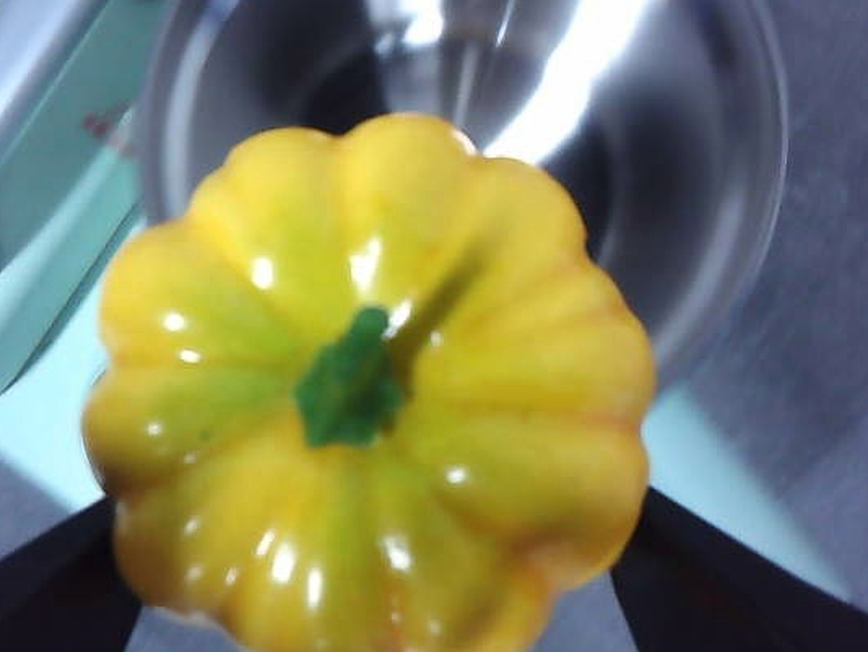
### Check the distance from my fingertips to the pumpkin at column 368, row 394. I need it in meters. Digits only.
0.039

